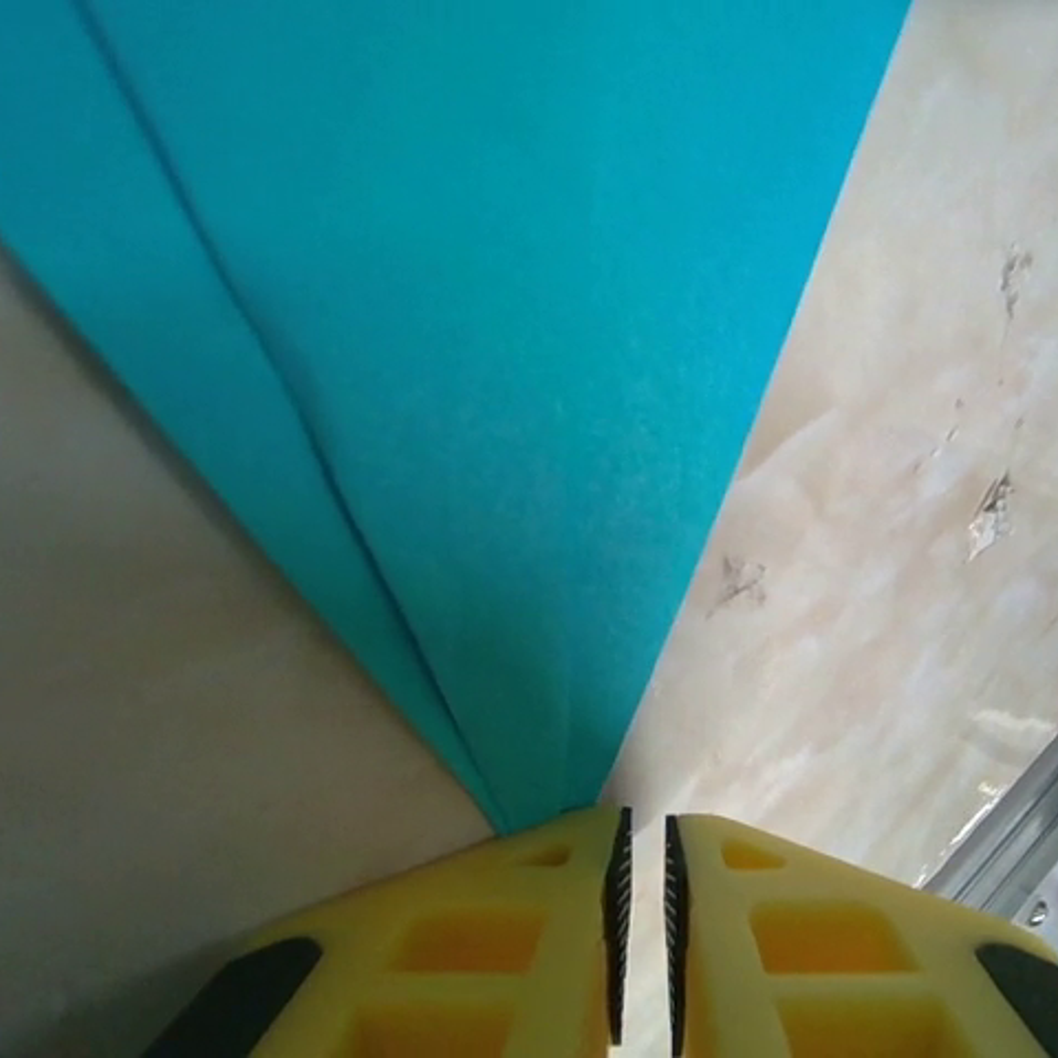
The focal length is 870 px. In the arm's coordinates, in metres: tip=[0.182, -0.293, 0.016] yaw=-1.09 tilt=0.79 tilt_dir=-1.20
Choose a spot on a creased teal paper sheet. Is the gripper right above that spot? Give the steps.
Creased teal paper sheet: at (501, 331)
Spot straight below the gripper: (618, 829)
Offset right in the image ≈ -0.010 m
Offset up in the image ≈ 0.058 m
Image right, in the arm's axes = (cos(yaw), sin(yaw)) = (cos(-1.09), sin(-1.09)) = (0.462, -0.887)
Image up, in the arm's axes = (-sin(yaw), cos(yaw)) = (0.887, 0.462)
Move = offset right · image right + offset up · image up = -0.010 · (0.462, -0.887) + 0.058 · (0.887, 0.462) = (0.047, 0.036) m
Target = tip + move = (0.182, -0.293) + (0.047, 0.036) = (0.229, -0.257) m
Distance to move = √(0.047² + 0.036²) = 0.059 m
Lined up (within 0.02 m)? 0.059 ≥ 0.02, so no
